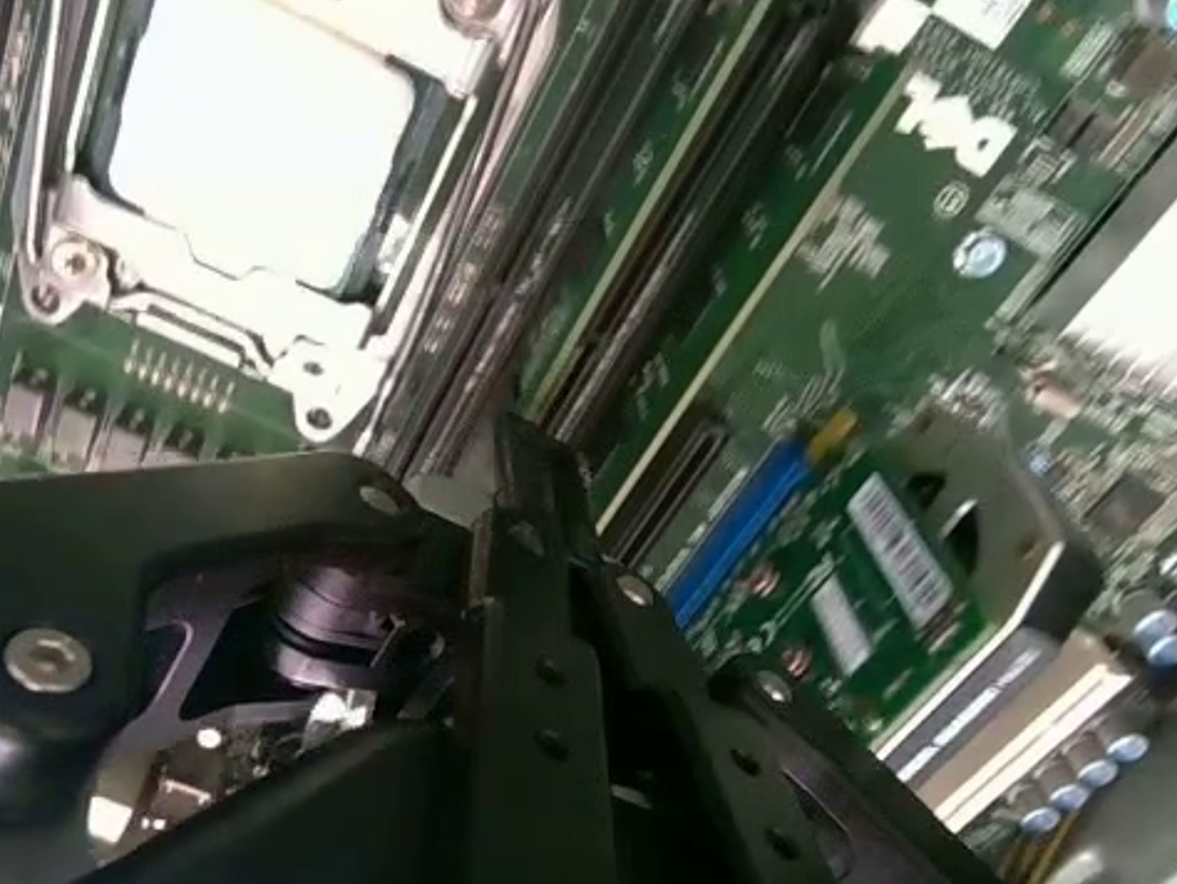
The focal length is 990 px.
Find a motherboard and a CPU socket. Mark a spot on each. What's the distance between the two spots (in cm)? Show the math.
Motherboard: pixel (838, 232), depth ~ 17.2 cm
CPU socket: pixel (281, 110), depth ~ 15.9 cm
Gap in the image plane ~ 9.7 cm
Depth gap = 17.2 - 15.9 = 1.3 cm
Total distance = sqrt(gap in the image plane**2 + depth gap**2) = sqrt(9.7**2 + 1.3**2) = 9.8 cm
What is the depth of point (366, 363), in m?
0.187
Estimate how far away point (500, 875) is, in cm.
6.9
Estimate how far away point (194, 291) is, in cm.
17.8
